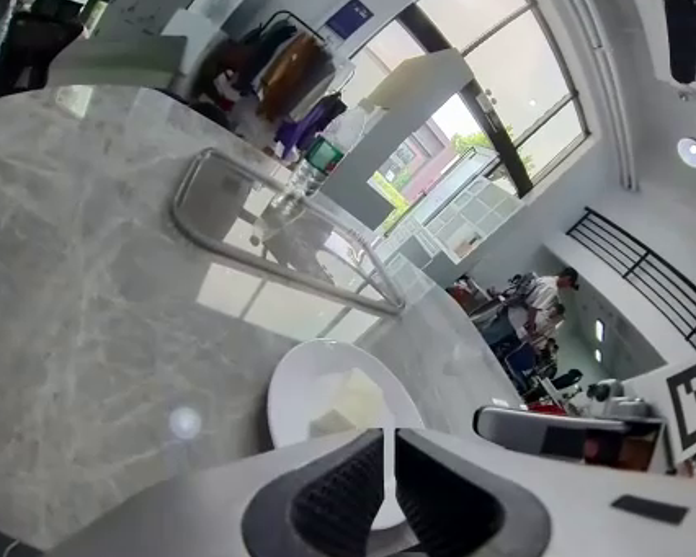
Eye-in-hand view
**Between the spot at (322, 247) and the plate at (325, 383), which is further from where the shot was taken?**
It would be the spot at (322, 247).

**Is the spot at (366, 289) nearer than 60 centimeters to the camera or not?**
yes

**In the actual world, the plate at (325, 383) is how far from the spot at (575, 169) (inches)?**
Best guess: 218 inches.

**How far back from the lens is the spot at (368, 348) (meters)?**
0.27 meters or so.

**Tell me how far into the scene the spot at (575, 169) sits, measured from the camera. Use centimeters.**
The camera is 319 centimeters from the spot at (575, 169).

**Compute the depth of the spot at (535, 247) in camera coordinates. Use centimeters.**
Maybe 411 centimeters.

